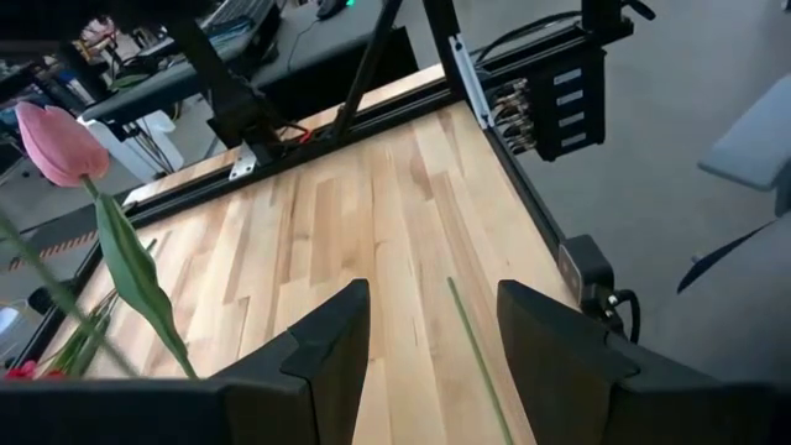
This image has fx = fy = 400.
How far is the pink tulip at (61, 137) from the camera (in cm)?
21.4
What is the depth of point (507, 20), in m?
2.920
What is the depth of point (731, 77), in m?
1.669
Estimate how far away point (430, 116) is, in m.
0.674
